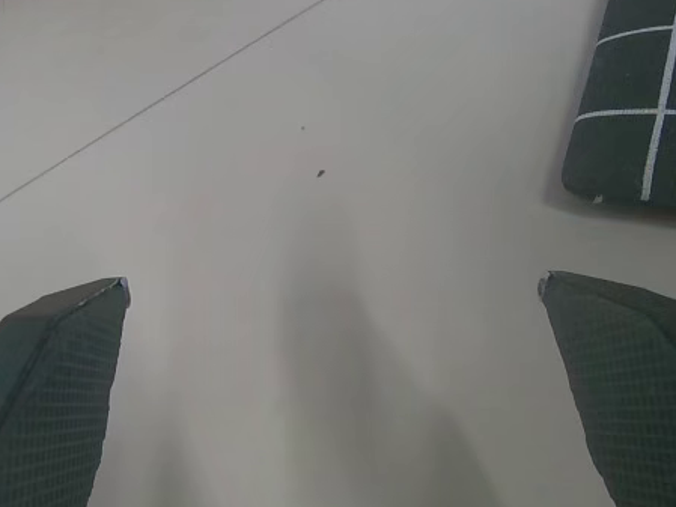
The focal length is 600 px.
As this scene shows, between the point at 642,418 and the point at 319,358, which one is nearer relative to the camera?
the point at 642,418

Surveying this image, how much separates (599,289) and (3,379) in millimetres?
81

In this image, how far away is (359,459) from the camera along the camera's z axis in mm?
134

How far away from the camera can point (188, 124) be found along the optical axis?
0.234 meters

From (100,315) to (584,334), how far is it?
72 millimetres

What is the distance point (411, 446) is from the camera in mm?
134

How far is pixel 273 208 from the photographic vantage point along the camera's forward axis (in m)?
0.194

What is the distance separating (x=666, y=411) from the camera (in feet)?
0.236

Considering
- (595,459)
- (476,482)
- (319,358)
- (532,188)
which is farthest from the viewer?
(532,188)

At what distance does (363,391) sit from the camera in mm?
146

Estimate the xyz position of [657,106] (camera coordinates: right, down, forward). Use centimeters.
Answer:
(9.2, -4.3, 18.0)

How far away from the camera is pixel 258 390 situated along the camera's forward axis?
0.497 feet

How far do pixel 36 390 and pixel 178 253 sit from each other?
0.125m

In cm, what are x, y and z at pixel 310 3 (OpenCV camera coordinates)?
(-1.3, -11.8, 28.2)

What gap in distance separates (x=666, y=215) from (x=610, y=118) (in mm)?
34

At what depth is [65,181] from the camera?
221 millimetres

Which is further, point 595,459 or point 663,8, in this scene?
point 663,8

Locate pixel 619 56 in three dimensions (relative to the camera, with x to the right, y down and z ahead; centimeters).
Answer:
(8.9, -6.3, 19.9)

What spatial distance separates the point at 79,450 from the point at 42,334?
17 mm

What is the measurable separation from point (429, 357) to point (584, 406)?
61 mm

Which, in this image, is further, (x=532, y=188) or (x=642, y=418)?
(x=532, y=188)

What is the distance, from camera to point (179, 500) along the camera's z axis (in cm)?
13.5

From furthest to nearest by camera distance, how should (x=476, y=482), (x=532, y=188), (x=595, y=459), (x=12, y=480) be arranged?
(x=532, y=188) → (x=476, y=482) → (x=595, y=459) → (x=12, y=480)
